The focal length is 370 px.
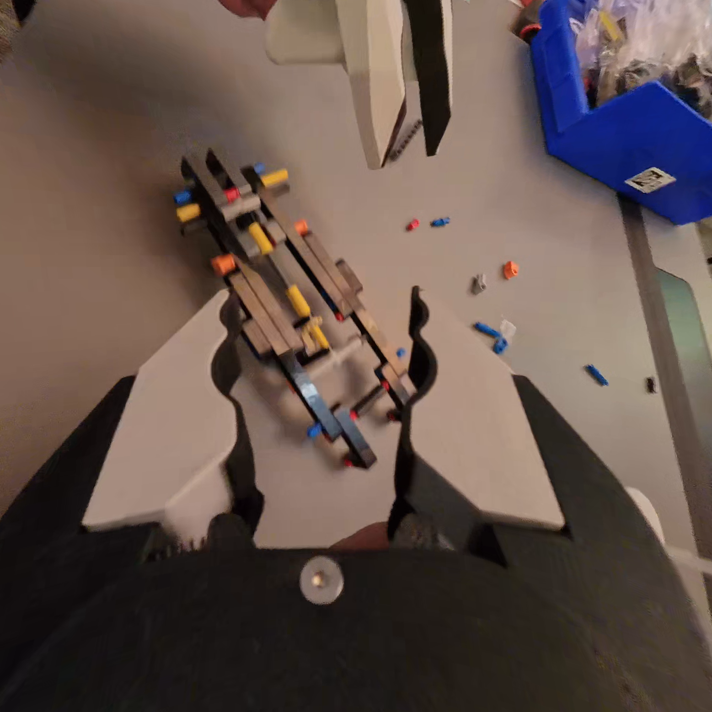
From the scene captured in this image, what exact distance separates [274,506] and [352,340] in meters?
0.098

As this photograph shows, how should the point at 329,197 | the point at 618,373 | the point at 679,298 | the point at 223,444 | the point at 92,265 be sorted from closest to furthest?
1. the point at 223,444
2. the point at 92,265
3. the point at 329,197
4. the point at 618,373
5. the point at 679,298

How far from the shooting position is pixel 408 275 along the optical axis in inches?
10.94

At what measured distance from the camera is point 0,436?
148 millimetres

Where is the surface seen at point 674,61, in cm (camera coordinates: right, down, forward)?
(29.9, -28.1, 35.1)

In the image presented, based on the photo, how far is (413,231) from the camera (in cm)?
29.1

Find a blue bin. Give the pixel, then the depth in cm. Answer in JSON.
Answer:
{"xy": [656, 133], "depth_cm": 37.5}

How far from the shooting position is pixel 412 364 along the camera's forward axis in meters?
0.113

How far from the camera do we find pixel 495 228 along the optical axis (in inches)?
13.42

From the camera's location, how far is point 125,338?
178mm

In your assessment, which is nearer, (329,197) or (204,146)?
(204,146)

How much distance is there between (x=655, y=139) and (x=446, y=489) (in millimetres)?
490

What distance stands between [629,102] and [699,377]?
305mm

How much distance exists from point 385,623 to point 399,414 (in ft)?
0.610

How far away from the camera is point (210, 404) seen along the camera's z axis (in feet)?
0.262

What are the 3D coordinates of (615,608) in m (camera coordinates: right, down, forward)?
(0.035, 0.034, 0.057)

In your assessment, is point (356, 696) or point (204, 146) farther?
point (204, 146)

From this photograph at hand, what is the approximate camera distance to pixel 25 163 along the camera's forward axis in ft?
0.552
